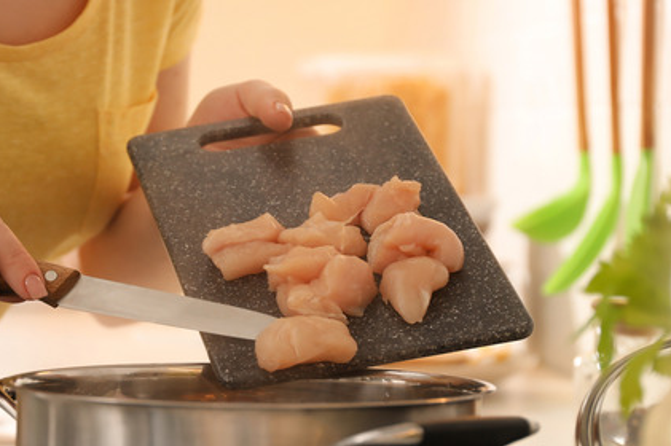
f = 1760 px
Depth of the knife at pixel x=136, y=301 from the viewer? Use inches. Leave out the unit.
36.1
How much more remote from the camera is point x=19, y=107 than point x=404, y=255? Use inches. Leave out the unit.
6.2
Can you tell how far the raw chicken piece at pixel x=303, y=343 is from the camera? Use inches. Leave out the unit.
36.1
